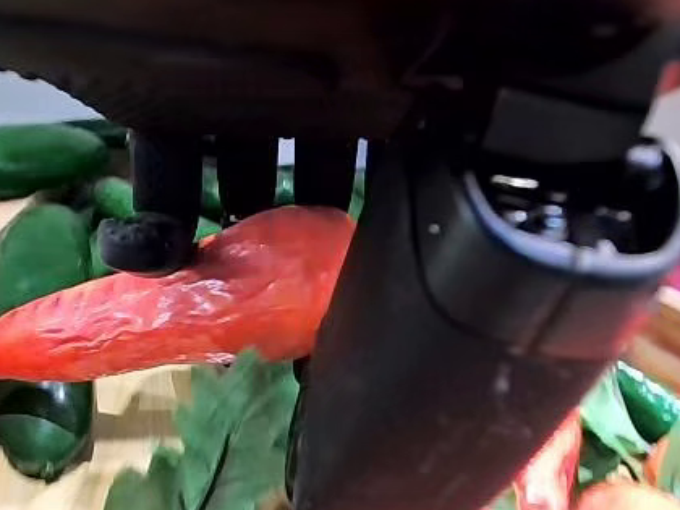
Input: Depth of the surface at (671, 457) from the viewer? In inches, please.
Output: 7.0 inches
Input: depth from camera for the surface at (544, 280)
In inches, please.
Output: 2.1 inches
Input: delta depth the surface at (637, 509) vs the surface at (374, 138)? In inches, please.
Output: 2.6 inches
Input: Which is the more distant of the surface at (138, 399) and the surface at (235, 261)?
Output: the surface at (138, 399)
Input: How far would I have to move to get from the surface at (230, 394) to the surface at (637, 509) in a straight line? In inches, please.
Output: 4.5 inches
Input: From where this photo was taken, how far away is the surface at (230, 394)? In inches, please.
Output: 5.7 inches
